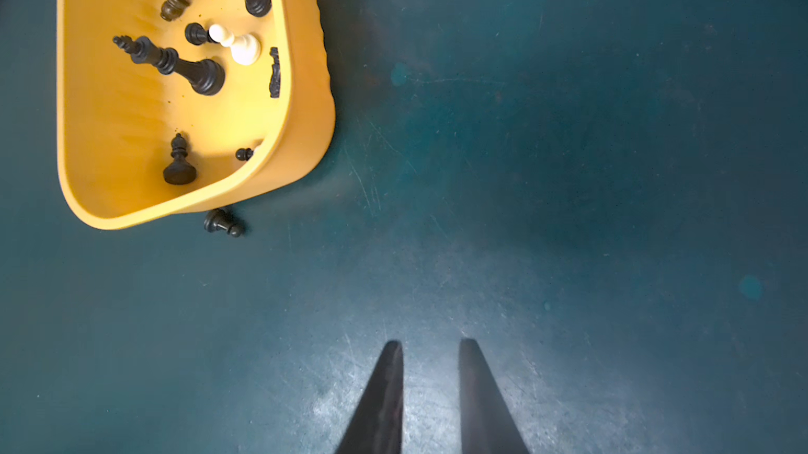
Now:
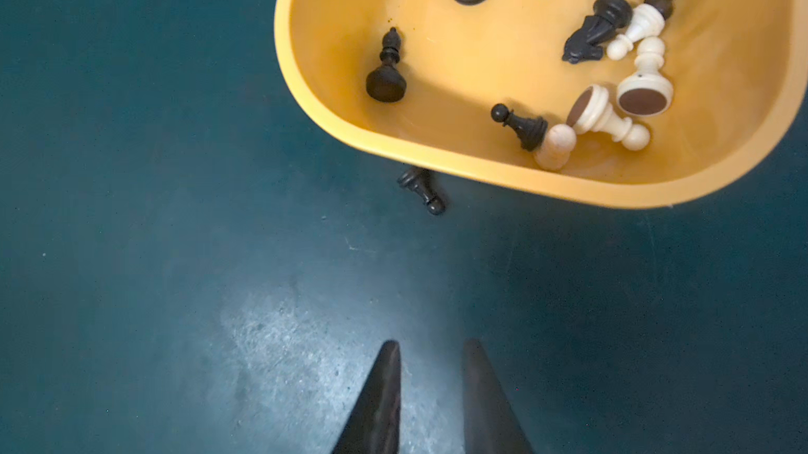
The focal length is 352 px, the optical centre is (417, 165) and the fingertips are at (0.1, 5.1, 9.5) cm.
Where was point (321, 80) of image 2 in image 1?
[110, 201]
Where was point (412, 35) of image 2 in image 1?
[193, 130]
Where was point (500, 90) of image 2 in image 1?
[248, 136]
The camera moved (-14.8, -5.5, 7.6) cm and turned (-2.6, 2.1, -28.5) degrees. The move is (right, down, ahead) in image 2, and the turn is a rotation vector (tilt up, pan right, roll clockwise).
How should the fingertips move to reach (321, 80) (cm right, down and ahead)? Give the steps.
Match in image 1: (110, 201)
Lens distortion: small
Corrected for the turn = (110, 201) rotated by (2.6, -2.1, 28.5) degrees = (110, 27)
Disparity in x = 110 − 321 = -211 px
Pixels from centre = 110 − 417 = -307 px
Depth = (focal length × move right − pixels from centre × move ahead) ÷ disparity = (352 × (-14.8) − (-307) × 7.6) ÷ (-211) = (-5209.6 − (-2333.2)) ÷ (-211) = -2876.4 ÷ (-211) = 13.6 cm
Right of the camera ≈ -3.7 cm
Down from the camera ≈ -3.1 cm
From the fingertips = (right, down, depth) − fingertips = (-3.7, -3.1, 13.6) − (0.1, 5.1, 9.5) = (-3.8, -8.2, 4.1) cm
Between the fingers? no
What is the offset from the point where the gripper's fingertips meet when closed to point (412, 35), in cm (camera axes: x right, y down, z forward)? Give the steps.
Match in image 1: (193, 130)
Lens distortion: small
Corrected for the turn = (193, 130) rotated by (2.6, -2.1, 28.5) degrees = (222, 4)
Disparity in x = 222 − 412 = -190 px
Pixels from centre = 222 − 417 = -195 px
Depth = (focal length × move right − pixels from centre × move ahead) ÷ disparity = (352 × (-14.8) − (-195) × 7.6) ÷ (-190) = (-5209.6 − (-1482)) ÷ (-190) = -3727.6 ÷ (-190) = 19.6 cm
Right of the camera ≈ -0.3 cm
Down from the camera ≈ -6.8 cm
From the fingertips = (right, down, depth) − fingertips = (-0.3, -6.8, 19.6) − (0.1, 5.1, 9.5) = (-0.4, -11.9, 10.1) cm
Between the fingers? no
